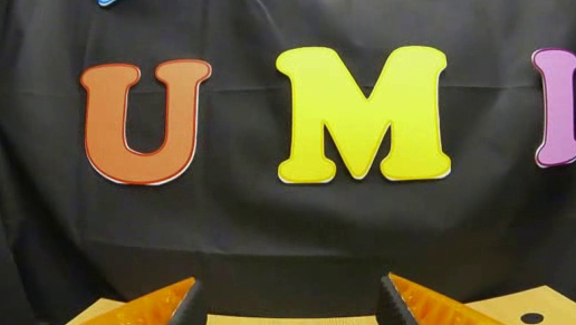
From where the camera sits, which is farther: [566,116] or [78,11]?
[78,11]

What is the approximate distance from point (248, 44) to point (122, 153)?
0.376 m

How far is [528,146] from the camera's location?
0.632 m

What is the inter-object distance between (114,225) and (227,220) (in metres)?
0.255

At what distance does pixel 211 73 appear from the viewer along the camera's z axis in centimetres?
70.3

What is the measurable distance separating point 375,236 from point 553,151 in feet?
1.454

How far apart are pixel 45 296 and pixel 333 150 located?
0.822m

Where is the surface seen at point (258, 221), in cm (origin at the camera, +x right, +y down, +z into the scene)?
(-5.8, 13.2, 69.1)

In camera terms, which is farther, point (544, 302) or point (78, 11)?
point (78, 11)

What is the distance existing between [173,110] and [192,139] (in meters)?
0.082

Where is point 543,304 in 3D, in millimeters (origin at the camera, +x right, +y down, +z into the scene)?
(556, 372, 583)

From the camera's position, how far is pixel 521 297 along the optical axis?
2.102 feet

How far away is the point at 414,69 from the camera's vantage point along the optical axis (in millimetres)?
670

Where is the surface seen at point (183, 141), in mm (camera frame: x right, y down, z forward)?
(-213, -47, 704)

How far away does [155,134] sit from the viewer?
2.351ft

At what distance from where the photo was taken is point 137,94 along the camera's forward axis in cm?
71.6

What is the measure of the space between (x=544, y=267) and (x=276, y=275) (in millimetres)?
617

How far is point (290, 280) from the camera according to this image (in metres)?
0.695

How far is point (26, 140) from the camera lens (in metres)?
0.659

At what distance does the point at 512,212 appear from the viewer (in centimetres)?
64.8
